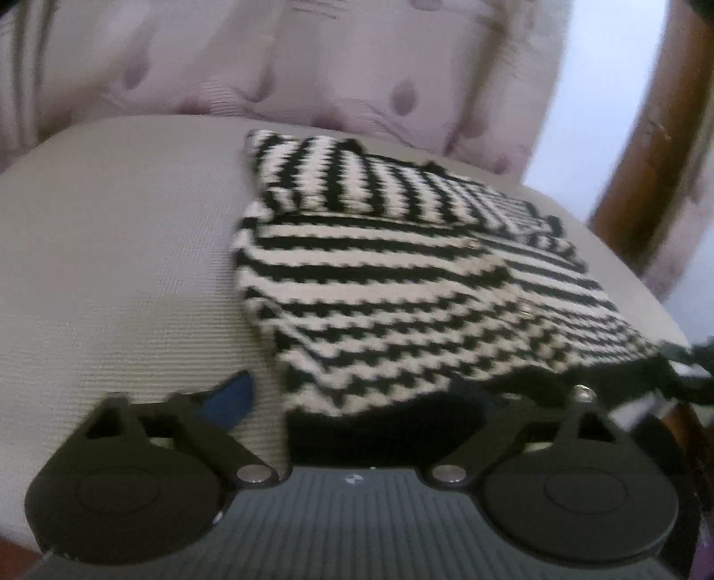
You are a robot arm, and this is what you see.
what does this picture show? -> a gripper in front of a folded, striped black and cream knit garment on a beige surface.
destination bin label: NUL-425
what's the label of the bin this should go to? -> NUL-425
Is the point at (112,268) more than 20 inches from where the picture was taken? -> no
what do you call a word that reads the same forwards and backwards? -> a palindrome
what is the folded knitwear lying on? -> a flat beige surface
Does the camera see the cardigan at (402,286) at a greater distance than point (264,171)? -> no
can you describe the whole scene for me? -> a black and cream striped knitted garment with buttons lies folded on a flat beige surface. behind it there's pale fabric with darker purplish spots, and something brown stands at the upper right. a dark gripper with two rounded fingers reaches in from the bottom of the view.
